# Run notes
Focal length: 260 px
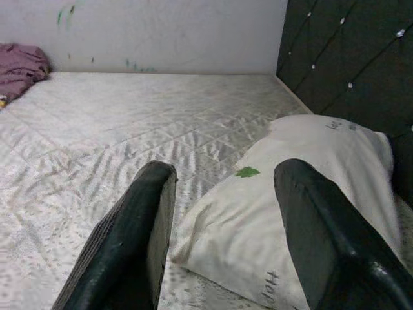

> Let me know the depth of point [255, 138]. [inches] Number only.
35.8
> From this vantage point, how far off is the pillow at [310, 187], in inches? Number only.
3.1
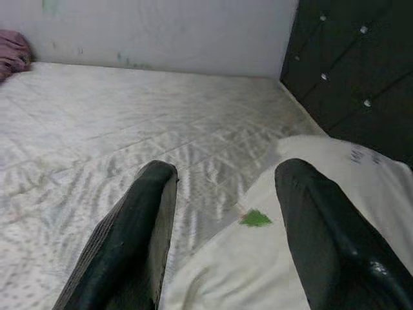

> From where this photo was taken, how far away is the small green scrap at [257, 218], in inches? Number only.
16.6
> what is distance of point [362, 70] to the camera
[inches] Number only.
31.3
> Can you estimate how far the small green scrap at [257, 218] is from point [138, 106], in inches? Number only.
28.8
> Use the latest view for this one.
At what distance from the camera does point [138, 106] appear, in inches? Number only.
39.4
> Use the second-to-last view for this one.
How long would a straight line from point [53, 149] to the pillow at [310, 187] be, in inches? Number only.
35.0
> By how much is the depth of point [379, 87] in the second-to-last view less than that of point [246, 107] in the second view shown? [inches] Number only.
13.6
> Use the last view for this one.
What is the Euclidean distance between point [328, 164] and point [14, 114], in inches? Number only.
37.8
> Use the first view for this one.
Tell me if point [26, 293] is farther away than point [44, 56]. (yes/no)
No.
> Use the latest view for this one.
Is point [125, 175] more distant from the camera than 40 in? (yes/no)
No.
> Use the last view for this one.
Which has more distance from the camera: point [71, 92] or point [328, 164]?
point [71, 92]
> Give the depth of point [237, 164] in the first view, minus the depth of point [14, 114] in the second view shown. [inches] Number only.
-10.9
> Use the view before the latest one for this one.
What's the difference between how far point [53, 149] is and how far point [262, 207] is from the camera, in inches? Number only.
14.5
